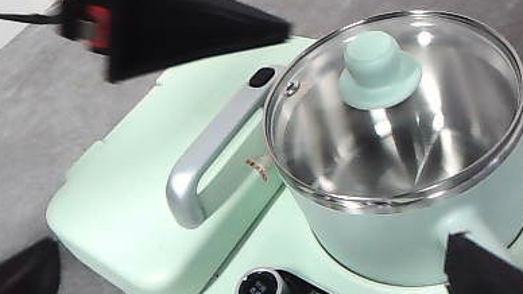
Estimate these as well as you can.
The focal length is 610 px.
Gust hitting the small steamer at column 417, row 220 on its outward-facing side: would it move right or left in the photo? Left
If a marble started at the small steamer at column 417, row 220 and rolled straight toward the right edge of the photo, would it cross the photo's centre line? No
If the items were numbered upward starting from the bottom of the picture, which of the small steamer at column 417, row 220 or the lid at column 396, row 113 gets the smaller number? The small steamer
If the photo were rotated 180 degrees, which side would the lid at column 396, row 113 end up on, left or right? Left
